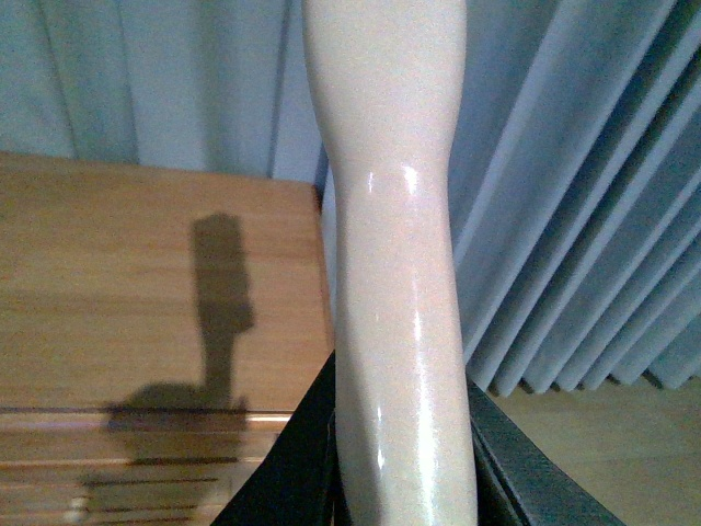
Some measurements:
<question>Relative to the camera, is the beige handle seen at (389, 219) farther off than the worktop seen at (144, 285)? Write 1 for yes and 0 for no.</question>
<answer>0</answer>
<question>Find the real distance, not the image one, between the worktop seen at (144, 285) and point (414, 113). [cm]</question>
<answer>44.4 centimetres</answer>
<question>Less than 10 centimetres from the camera: is that where point (414, 113) is? Write 1 for yes and 0 for no.</question>
<answer>1</answer>
<question>Give the depth of point (159, 121) relative to the camera. [cm]</question>
<answer>61.0 centimetres</answer>
<question>Give me the depth of point (414, 355). [cm]</question>
<answer>7.0 centimetres</answer>
